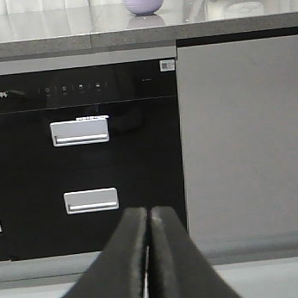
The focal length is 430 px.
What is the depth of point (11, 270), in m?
1.454
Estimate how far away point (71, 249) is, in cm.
142.3
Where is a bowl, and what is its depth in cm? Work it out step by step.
Pixel: (143, 2)
Edge pixels: (124, 5), (163, 2)
Apparent size = √((163 − 124)² + (5 − 2)²) = 39 px
Actual size ≈ 11.8 cm
Depth = focal length × actual size ÷ apparent size = 430 × 11.8 ÷ 39 = 130.1 cm
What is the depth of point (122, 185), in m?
1.330
